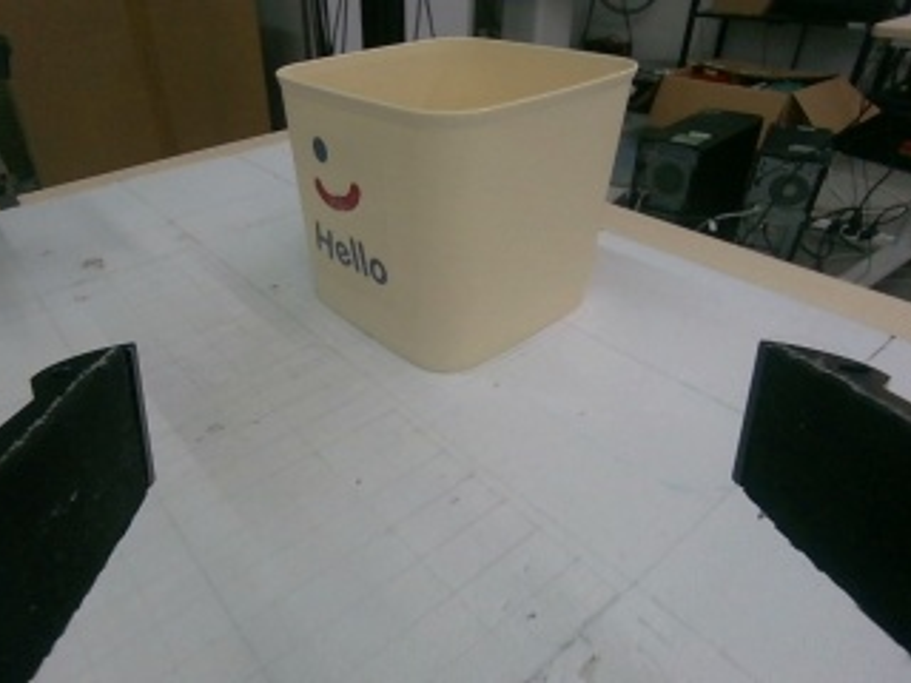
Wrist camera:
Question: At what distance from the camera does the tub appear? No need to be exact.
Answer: 281 mm

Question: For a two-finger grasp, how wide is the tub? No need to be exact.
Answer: 180 mm

